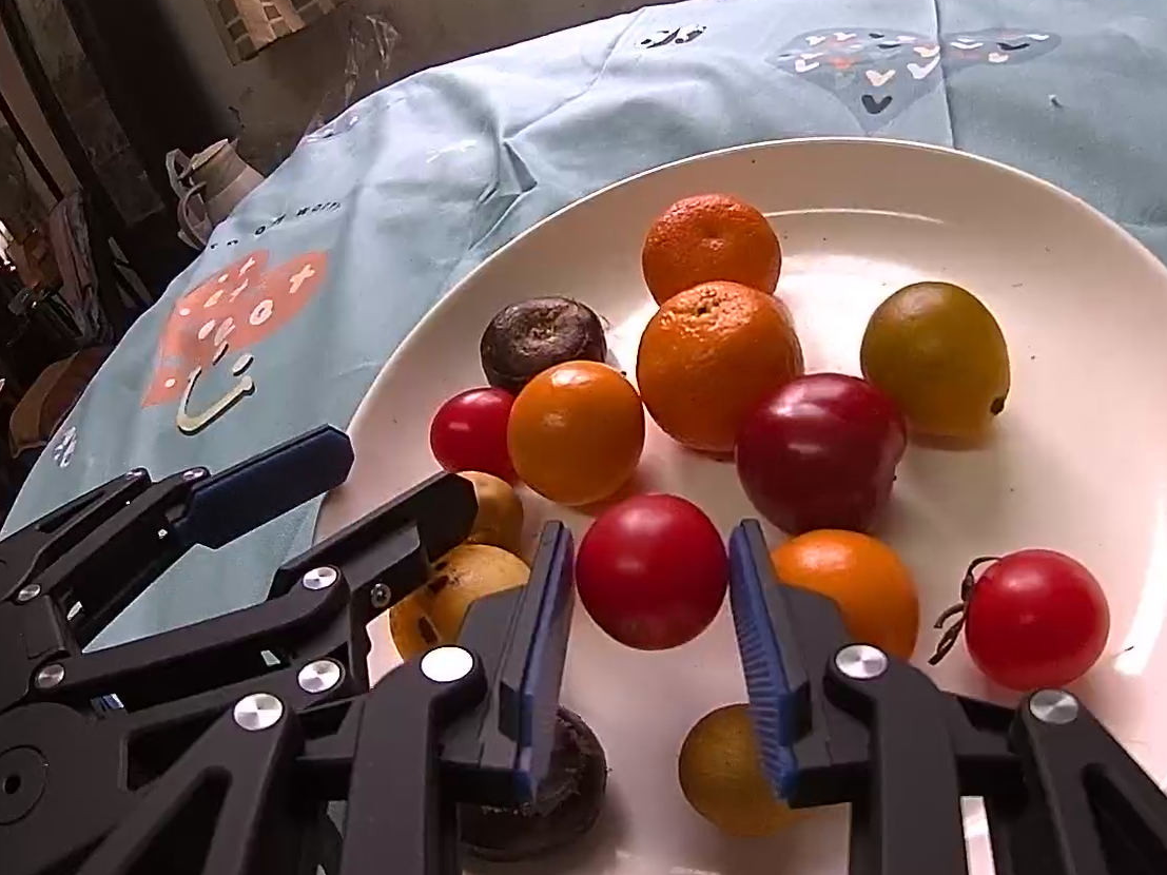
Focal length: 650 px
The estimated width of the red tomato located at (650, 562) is 2.8 centimeters.
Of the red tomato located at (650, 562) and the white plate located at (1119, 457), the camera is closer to the red tomato.
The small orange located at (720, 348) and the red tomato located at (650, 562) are 6.8 centimeters apart.
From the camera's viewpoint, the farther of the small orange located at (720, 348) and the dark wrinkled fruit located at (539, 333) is the dark wrinkled fruit.
